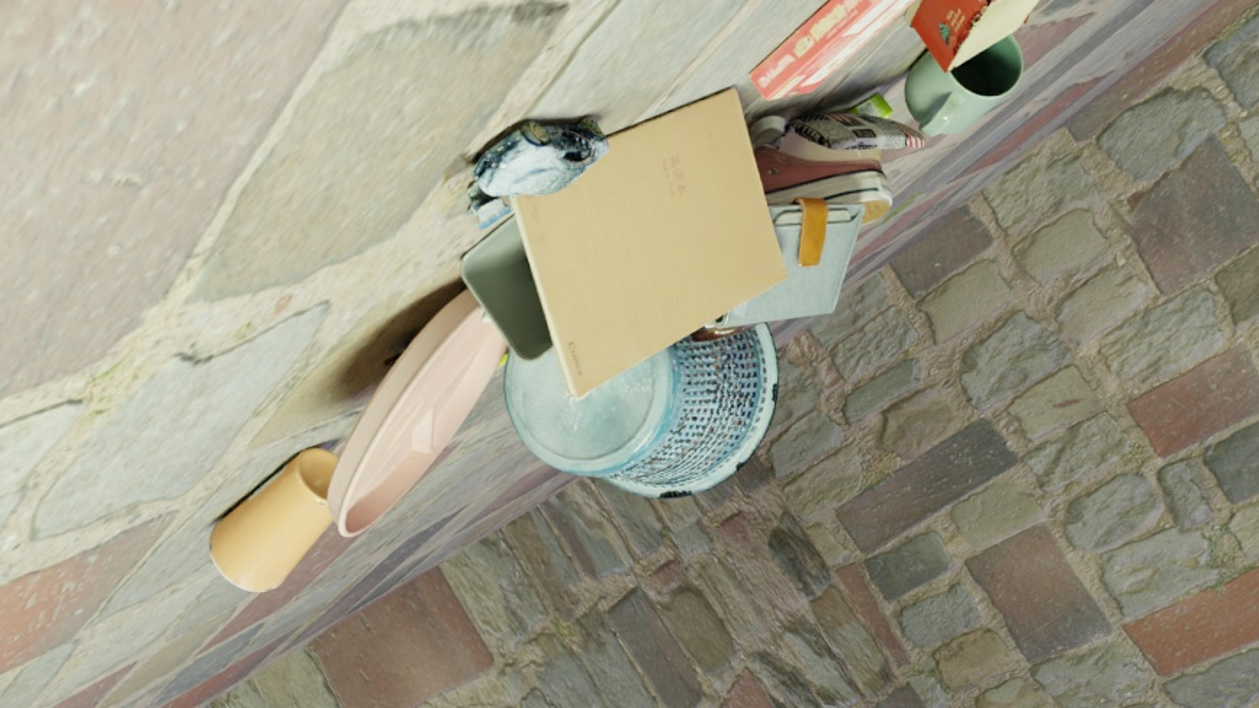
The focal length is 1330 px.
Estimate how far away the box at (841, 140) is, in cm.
122.7
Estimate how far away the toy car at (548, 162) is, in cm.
79.2
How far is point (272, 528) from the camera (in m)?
1.125
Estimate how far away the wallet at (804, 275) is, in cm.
104.1
